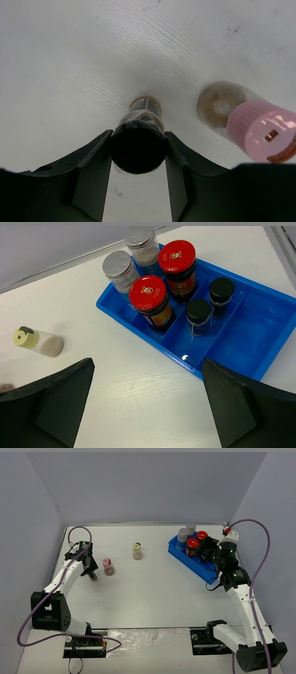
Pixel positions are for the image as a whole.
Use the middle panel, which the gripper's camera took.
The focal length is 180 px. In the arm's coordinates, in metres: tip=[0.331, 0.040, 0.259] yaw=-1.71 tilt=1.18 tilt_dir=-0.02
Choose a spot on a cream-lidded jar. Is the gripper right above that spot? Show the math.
Cream-lidded jar: pixel (34, 340)
Spot straight below the gripper: (182, 382)
Offset right in the image ≈ -0.327 m
Offset up in the image ≈ 0.097 m
Image right, in the arm's axes = (cos(yaw), sin(yaw)) = (cos(-1.71), sin(-1.71)) = (-0.139, -0.990)
Image up, in the arm's axes = (-sin(yaw), cos(yaw)) = (0.990, -0.139)
Move = offset right · image right + offset up · image up = -0.327 · (-0.139, -0.990) + 0.097 · (0.990, -0.139) = (0.141, 0.310) m
Target = tip + move = (0.331, 0.040) + (0.141, 0.310) = (0.472, 0.350) m
Length of the move = √(0.141² + 0.310²) = 0.341 m
Lined up (within 0.02 m)? 0.341 ≥ 0.02, so no
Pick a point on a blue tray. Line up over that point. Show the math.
Blue tray: pixel (259, 341)
Spot straight below the gripper: (182, 382)
Offset right in the image ≈ 0.158 m
Offset up in the image ≈ 0.075 m
Image right, in the arm's axes = (cos(yaw), sin(yaw)) = (cos(-1.71), sin(-1.71)) = (-0.139, -0.990)
Image up, in the arm's axes = (-sin(yaw), cos(yaw)) = (0.990, -0.139)
Move = offset right · image right + offset up · image up = 0.158 · (-0.139, -0.990) + 0.075 · (0.990, -0.139) = (0.052, -0.167) m
Target = tip + move = (0.331, 0.040) + (0.052, -0.167) = (0.383, -0.127) m
Length of the move = √(0.052² + (-0.167)²) = 0.175 m
Already lined up (within 0.02 m)? 0.175 ≥ 0.02, so no
